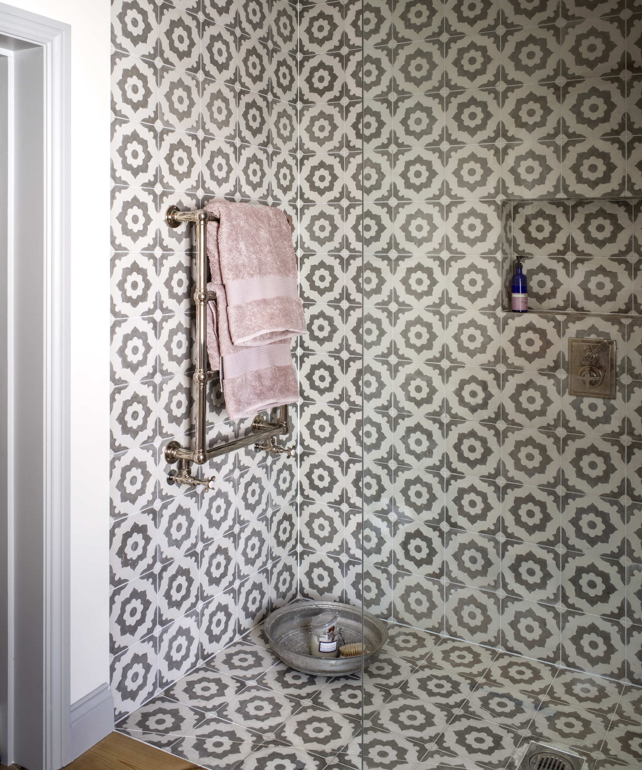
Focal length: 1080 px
For the blue soap dispenser bottle @ (519, 288), the width is 0.2 ft.
The metal shower valve plate @ (592, 367) has a width of 0.5 ft.
Physically, the blue soap dispenser bottle @ (519, 288) is about 0.6 ft in length.
Relative to the camera, the metal shower valve plate @ (592, 367) sits at a depth of 11.8 ft.
The blue soap dispenser bottle @ (519, 288) has a depth from the camera of 11.9 ft.
